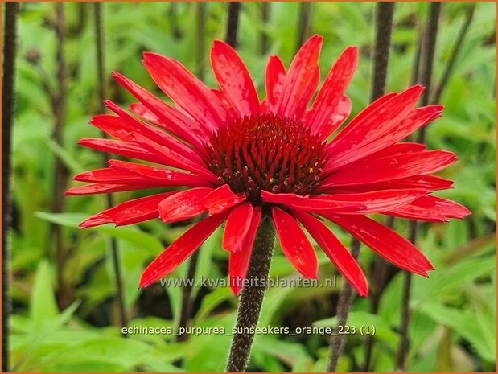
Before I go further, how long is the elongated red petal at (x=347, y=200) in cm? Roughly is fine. 4 cm
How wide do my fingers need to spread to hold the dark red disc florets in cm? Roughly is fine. 3 cm
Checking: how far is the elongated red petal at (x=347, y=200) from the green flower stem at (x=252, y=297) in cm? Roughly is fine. 4 cm
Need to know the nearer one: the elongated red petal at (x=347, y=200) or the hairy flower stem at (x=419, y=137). the elongated red petal
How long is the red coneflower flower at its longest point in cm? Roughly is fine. 9 cm
